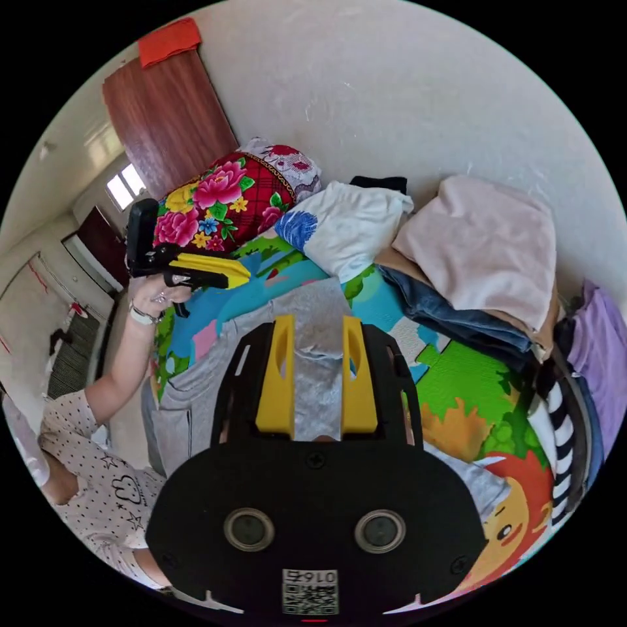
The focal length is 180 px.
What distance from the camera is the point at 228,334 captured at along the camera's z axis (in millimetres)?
426

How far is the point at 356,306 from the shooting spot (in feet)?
1.275

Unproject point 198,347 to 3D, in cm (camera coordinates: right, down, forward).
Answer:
(-32.4, 7.8, 44.7)

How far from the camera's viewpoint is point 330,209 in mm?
501

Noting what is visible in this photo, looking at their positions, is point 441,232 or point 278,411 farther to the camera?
point 441,232

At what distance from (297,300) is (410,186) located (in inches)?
20.86

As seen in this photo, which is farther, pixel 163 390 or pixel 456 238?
pixel 163 390

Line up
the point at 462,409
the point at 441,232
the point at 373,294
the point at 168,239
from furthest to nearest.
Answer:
the point at 168,239 > the point at 373,294 > the point at 441,232 > the point at 462,409

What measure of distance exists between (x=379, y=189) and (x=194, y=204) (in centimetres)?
76.8

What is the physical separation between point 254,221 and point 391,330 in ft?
2.124

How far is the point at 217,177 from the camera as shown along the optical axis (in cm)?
64.0

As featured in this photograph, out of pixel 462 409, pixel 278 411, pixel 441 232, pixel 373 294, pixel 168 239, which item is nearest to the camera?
pixel 278 411

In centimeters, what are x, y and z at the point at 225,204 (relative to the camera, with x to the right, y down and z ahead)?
(-36.9, -47.4, 62.1)

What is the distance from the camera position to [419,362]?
0.934 feet

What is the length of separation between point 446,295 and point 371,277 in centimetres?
21.3

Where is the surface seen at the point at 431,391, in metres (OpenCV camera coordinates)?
(0.188, 0.116, 0.250)

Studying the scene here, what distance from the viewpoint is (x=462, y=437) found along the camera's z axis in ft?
0.629

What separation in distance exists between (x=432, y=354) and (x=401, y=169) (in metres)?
0.572

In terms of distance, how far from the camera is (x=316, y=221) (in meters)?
0.488

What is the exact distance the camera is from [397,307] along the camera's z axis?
1.184 feet

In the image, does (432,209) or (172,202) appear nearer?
(432,209)

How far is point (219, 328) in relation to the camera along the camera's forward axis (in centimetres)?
46.1

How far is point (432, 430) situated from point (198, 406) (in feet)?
1.503
